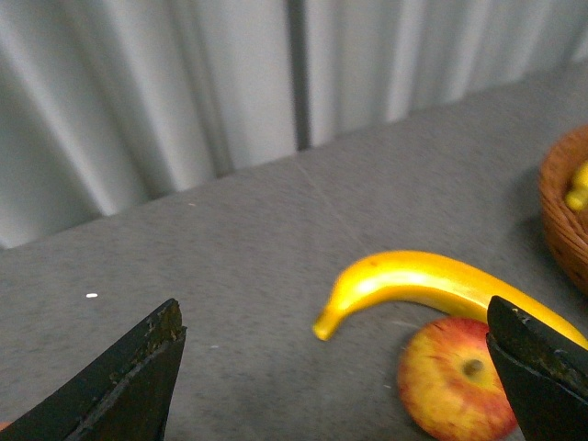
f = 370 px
The side-to-side move that centers the gripper on the apple located at (452, 392) is 78 mm to the right.
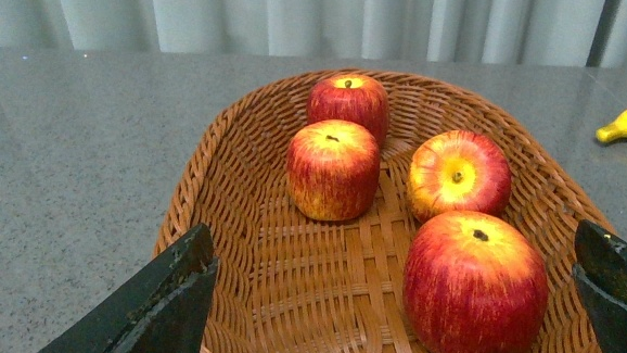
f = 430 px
The side-to-side move that centers the gripper on the banana basket located at (307, 315) is 31 mm to the left.
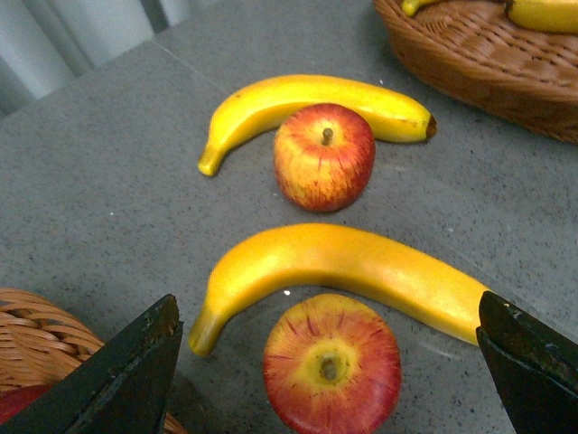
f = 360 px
The side-to-side move that centers the gripper on the apple located at (331, 363) is 11 mm to the right.
